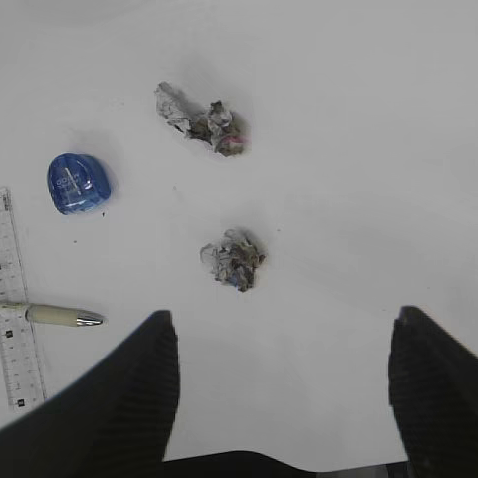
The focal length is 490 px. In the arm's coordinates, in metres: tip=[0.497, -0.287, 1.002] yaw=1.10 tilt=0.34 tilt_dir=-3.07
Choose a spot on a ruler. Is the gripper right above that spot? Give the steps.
Ruler: at (6, 278)
Going straight down, the gripper lands at: (332, 214)
Gap right in the picture ≈ -0.241 m
Gap up in the picture ≈ -0.051 m
Picture right, in the arm's axes = (cos(yaw), sin(yaw)) = (cos(1.10), sin(1.10)) = (0.454, 0.891)
Picture up, in the arm's axes = (-sin(yaw), cos(yaw)) = (-0.891, 0.454)
Move = gap right · picture right + gap up · picture up = -0.241 · (0.454, 0.891) + (-0.051) · (-0.891, 0.454) = (-0.064, -0.238) m
New position = tip + move = (0.497, -0.287) + (-0.064, -0.238) = (0.433, -0.525) m
Length of the move = √((-0.064)² + (-0.238)²) = 0.246 m
Lined up (within 0.02 m)? 0.246 ≥ 0.02, so no
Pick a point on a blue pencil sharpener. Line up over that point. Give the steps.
Blue pencil sharpener: at (77, 178)
Going straight down, the gripper lands at: (332, 214)
Gap right in the picture ≈ -0.174 m
Gap up in the picture ≈ 0.024 m
Picture right, in the arm's axes = (cos(yaw), sin(yaw)) = (cos(1.10), sin(1.10)) = (0.454, 0.891)
Picture up, in the arm's axes = (-sin(yaw), cos(yaw)) = (-0.891, 0.454)
Move = gap right · picture right + gap up · picture up = -0.174 · (0.454, 0.891) + 0.024 · (-0.891, 0.454) = (-0.100, -0.144) m
New position = tip + move = (0.497, -0.287) + (-0.100, -0.144) = (0.397, -0.431) m
Length of the move = √((-0.100)² + (-0.144)²) = 0.175 m
Lined up before the move (within 0.02 m)? 0.175 ≥ 0.02, so no
